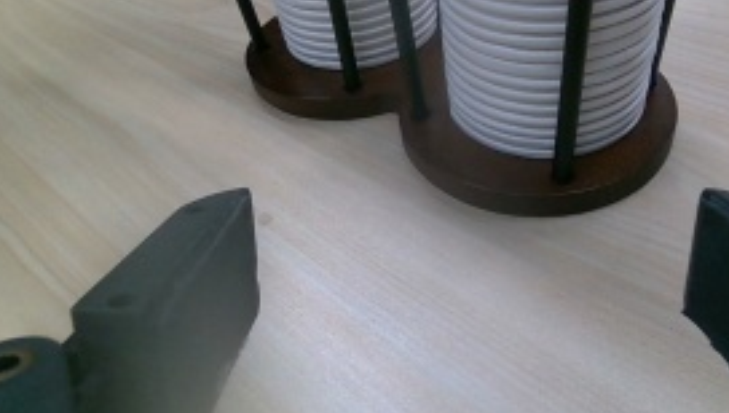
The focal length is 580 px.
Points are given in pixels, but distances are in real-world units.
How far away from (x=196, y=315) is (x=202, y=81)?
0.24 m

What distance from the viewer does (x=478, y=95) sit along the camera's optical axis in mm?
196

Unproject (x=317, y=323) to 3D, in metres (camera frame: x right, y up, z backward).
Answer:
(-0.014, -0.036, -0.184)

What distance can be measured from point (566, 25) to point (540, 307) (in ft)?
0.27

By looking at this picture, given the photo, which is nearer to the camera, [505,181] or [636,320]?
[636,320]

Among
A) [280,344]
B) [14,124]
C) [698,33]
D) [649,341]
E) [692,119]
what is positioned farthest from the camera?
[14,124]

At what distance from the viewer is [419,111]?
8.84 inches

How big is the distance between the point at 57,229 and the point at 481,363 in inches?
6.83

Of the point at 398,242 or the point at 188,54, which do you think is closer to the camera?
the point at 398,242

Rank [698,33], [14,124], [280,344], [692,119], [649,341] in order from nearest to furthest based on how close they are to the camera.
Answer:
[649,341], [280,344], [692,119], [698,33], [14,124]

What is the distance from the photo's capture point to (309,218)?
218mm

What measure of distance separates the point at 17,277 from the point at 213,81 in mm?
126

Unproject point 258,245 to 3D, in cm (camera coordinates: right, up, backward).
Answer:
(-3.7, -1.4, -21.2)

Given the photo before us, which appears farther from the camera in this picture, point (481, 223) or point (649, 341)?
point (481, 223)

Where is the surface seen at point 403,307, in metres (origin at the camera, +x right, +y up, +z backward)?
(0.012, -0.031, -0.182)

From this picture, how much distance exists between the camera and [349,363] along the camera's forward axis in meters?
0.17

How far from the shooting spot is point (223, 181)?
242 mm

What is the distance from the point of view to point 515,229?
0.20 m

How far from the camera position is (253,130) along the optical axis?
26.3 cm

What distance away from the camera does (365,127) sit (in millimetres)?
249

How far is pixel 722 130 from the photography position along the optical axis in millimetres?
209

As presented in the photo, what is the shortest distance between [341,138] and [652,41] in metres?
0.13

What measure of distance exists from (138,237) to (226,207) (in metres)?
0.15
